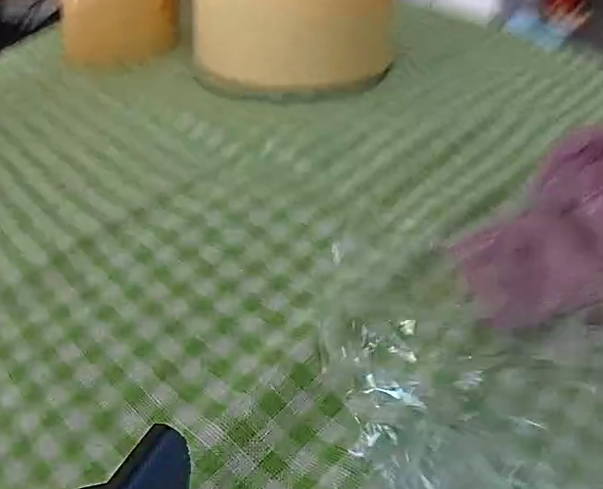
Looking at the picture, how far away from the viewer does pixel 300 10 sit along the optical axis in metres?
0.299

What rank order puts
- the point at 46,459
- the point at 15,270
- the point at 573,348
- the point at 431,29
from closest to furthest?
the point at 46,459
the point at 573,348
the point at 15,270
the point at 431,29

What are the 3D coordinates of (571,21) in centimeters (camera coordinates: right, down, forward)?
(128.1, -112.8, 242.8)

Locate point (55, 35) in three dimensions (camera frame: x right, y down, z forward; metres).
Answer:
(-0.220, -0.178, 0.439)

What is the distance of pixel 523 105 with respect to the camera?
1.112 feet

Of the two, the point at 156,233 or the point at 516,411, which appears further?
the point at 156,233

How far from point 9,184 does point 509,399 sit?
0.259m

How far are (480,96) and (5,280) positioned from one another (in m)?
0.292

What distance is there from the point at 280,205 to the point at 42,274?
11.0 cm

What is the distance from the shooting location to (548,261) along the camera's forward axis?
177 mm

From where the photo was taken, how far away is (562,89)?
363 millimetres

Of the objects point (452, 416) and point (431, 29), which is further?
point (431, 29)

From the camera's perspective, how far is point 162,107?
328mm

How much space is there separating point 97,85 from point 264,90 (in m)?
0.120

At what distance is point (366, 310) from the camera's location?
20.8 cm

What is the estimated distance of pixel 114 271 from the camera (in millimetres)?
223

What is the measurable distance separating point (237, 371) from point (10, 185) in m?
0.174

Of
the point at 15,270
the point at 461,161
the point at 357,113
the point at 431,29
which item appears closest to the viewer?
the point at 15,270

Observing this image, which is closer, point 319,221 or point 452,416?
point 452,416

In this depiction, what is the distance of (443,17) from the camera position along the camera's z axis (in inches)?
18.50

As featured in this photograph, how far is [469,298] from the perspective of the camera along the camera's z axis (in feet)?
0.679

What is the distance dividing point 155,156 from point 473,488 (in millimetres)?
219

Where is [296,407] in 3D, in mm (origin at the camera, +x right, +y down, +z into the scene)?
(-2, 51, 176)
